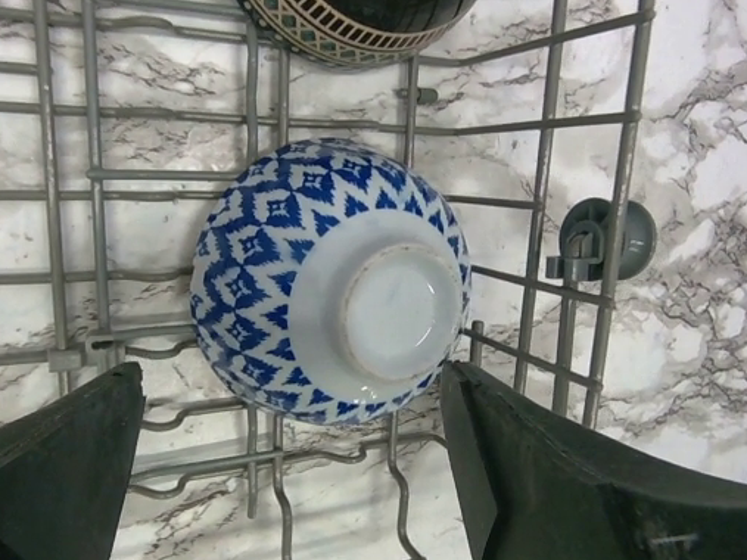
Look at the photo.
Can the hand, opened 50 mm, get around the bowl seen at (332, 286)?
Nope
